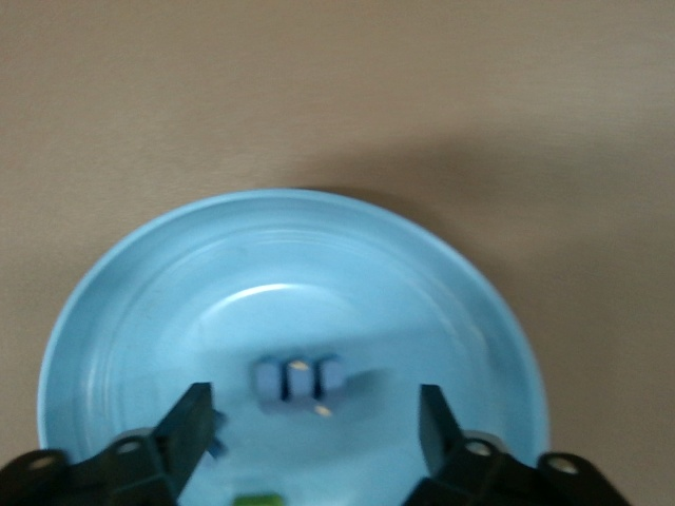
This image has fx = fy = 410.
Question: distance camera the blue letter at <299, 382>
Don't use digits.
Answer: Seventeen centimetres.

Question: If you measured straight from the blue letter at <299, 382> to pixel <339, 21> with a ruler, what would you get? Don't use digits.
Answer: Fifteen centimetres.

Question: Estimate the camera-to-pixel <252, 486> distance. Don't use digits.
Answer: Nineteen centimetres.

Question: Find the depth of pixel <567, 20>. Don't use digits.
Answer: Fifteen centimetres.

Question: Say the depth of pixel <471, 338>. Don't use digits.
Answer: Sixteen centimetres.

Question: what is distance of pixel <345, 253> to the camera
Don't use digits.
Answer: Sixteen centimetres.

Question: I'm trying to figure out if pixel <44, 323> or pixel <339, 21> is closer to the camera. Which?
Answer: Pixel <339, 21>.

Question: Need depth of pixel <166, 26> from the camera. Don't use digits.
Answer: Sixteen centimetres.

